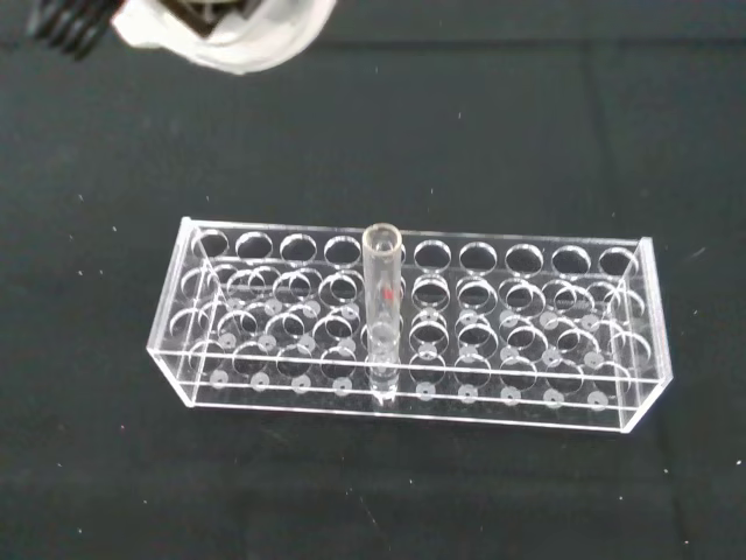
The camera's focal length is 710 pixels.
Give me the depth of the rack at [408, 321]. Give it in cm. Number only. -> 40.6
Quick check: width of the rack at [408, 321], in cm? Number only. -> 10.4
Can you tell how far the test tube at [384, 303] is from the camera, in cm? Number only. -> 31.9
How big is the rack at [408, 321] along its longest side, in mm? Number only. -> 249
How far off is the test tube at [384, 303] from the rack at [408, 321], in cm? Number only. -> 8.8
